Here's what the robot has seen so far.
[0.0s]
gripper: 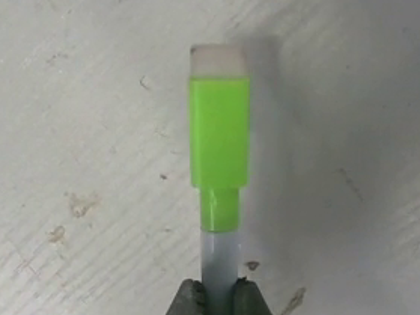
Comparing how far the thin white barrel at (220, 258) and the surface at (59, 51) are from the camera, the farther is the surface at (59, 51).
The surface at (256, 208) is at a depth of 16.0 cm.
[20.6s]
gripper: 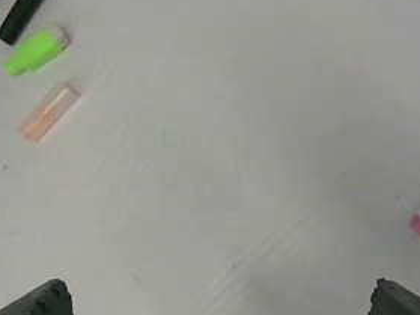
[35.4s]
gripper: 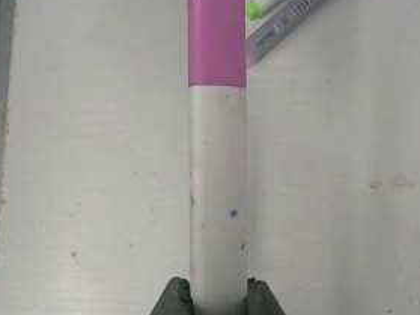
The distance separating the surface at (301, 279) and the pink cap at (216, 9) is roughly 18.0 cm.
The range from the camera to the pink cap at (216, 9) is 12.5 cm.
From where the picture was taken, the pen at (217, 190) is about 12.3 cm away.
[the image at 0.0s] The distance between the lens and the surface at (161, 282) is 17.3 cm.
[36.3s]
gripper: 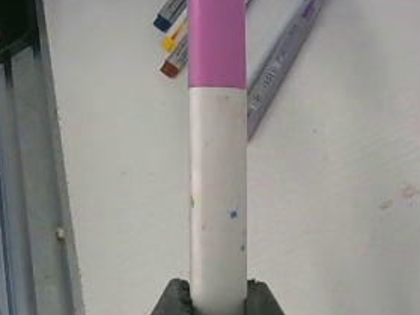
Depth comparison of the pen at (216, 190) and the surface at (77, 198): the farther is the surface at (77, 198).
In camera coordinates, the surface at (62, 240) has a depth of 38.1 cm.
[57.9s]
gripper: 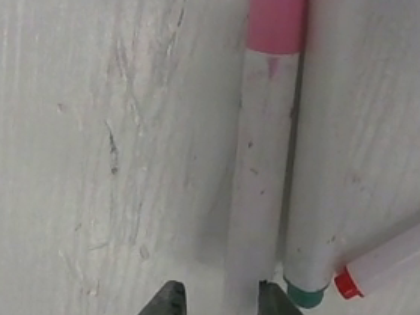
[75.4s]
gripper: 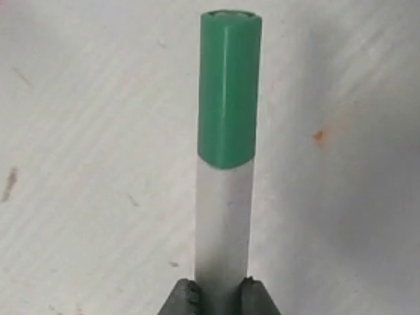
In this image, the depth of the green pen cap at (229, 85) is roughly 11.7 cm.
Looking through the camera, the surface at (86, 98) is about 20.7 cm away.
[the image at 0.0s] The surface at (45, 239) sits 17.9 cm from the camera.
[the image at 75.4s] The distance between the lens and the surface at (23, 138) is 21.8 cm.
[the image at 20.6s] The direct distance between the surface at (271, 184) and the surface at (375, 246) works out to 6.4 cm.
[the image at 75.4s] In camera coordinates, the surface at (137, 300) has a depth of 21.3 cm.
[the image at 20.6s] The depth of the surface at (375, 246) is 29.8 cm.
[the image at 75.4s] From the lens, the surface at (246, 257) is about 13.8 cm away.
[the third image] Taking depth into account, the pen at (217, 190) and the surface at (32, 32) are 23.5 cm apart.
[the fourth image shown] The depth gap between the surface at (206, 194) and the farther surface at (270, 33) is 22.3 cm.
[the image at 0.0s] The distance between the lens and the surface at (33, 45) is 16.4 cm.
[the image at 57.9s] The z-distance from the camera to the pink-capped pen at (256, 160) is 14.1 cm.
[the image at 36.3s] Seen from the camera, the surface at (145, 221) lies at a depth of 35.1 cm.
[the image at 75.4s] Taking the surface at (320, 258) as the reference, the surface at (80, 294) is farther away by 3.3 cm.
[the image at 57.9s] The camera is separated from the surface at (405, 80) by 14.1 cm.
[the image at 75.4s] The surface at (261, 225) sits 19.3 cm from the camera.
